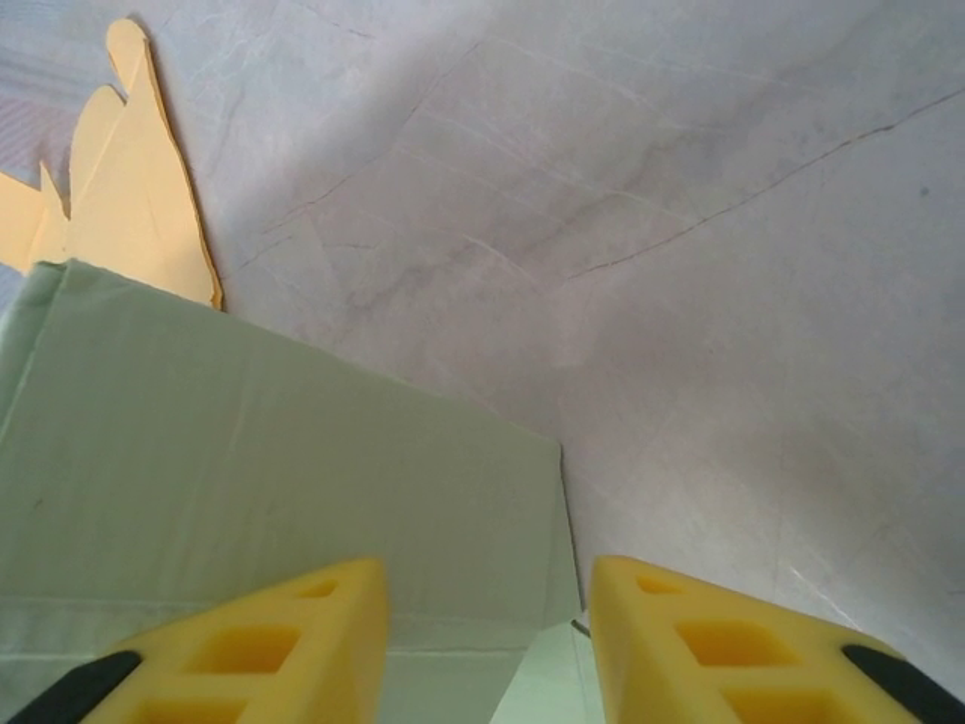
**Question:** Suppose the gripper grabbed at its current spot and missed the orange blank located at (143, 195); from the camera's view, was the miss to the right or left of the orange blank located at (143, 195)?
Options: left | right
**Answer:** right

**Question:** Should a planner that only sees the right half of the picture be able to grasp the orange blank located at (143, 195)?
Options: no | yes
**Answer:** no

